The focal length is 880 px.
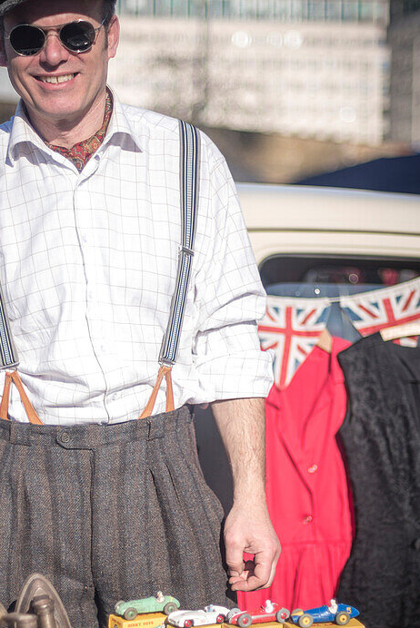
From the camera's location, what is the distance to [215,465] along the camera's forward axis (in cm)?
254

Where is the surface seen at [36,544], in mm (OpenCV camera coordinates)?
(-365, 487, 1814)

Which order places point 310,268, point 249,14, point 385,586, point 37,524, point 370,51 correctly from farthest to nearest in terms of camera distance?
point 370,51, point 249,14, point 310,268, point 385,586, point 37,524

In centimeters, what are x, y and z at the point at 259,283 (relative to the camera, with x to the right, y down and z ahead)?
(11, -7, 205)

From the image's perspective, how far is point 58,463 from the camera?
1.81 meters

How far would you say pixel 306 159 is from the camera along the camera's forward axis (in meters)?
10.4

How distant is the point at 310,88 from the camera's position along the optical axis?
4973cm

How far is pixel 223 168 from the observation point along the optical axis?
6.98ft

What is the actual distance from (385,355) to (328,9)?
4732cm

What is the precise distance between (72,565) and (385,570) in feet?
3.98

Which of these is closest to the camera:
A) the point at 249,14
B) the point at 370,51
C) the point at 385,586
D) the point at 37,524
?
the point at 37,524

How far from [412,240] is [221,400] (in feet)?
4.11

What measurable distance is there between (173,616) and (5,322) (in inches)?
30.3

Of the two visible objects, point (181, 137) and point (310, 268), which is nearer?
point (181, 137)

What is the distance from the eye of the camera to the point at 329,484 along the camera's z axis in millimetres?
2757

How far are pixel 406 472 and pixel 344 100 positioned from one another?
161 feet

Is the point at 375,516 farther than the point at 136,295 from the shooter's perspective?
Yes

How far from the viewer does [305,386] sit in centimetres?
282

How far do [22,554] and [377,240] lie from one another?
65.7 inches

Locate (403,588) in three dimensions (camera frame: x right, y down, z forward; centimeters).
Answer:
(59, 85, 267)

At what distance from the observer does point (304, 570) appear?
8.83 ft

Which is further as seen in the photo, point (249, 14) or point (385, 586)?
point (249, 14)

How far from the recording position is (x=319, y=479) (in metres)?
2.75
